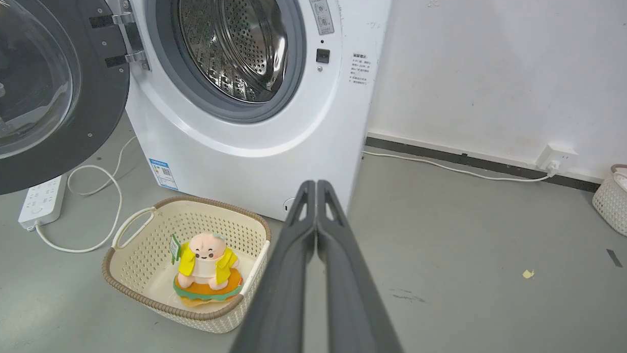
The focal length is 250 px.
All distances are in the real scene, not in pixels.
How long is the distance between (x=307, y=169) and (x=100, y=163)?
0.890 metres

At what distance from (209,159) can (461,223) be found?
782mm

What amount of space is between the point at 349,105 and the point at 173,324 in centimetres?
57.9

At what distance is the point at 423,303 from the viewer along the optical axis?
598 millimetres

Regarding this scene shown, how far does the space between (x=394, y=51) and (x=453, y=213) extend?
586mm

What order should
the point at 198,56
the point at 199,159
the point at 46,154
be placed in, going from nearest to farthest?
the point at 46,154 → the point at 198,56 → the point at 199,159

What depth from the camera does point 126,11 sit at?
47.9cm

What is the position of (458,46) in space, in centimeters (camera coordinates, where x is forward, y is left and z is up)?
(79.2, -47.0, 42.1)

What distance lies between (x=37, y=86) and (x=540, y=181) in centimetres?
149.7

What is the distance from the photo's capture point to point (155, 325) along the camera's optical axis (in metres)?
0.521

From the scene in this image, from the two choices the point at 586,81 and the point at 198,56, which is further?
the point at 586,81

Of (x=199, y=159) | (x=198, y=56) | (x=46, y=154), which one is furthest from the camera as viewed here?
(x=199, y=159)

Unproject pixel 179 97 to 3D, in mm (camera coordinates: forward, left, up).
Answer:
(577, 316, 186)

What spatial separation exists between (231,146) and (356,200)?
45.0 centimetres

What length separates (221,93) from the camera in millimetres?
585

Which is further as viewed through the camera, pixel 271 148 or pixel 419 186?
pixel 419 186

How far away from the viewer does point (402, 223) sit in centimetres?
78.7

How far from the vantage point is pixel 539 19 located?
690 mm

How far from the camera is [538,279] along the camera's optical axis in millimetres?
654

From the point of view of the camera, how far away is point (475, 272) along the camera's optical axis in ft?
2.184

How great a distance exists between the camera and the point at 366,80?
1.345 feet

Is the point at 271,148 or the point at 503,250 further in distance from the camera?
the point at 503,250

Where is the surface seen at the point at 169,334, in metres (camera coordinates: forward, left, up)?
(0.508, 0.300, -0.330)
